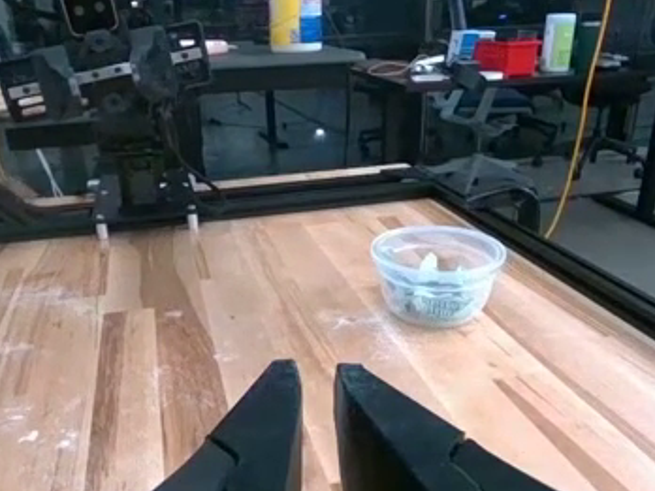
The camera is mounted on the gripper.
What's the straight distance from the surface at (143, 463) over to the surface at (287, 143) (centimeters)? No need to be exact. 308 centimeters
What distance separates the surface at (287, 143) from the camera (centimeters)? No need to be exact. 335 centimeters
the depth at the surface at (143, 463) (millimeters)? 342 millimeters
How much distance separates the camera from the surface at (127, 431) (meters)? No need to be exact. 0.37 meters
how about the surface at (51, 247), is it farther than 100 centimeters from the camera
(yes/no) no
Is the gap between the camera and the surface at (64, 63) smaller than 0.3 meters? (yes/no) no
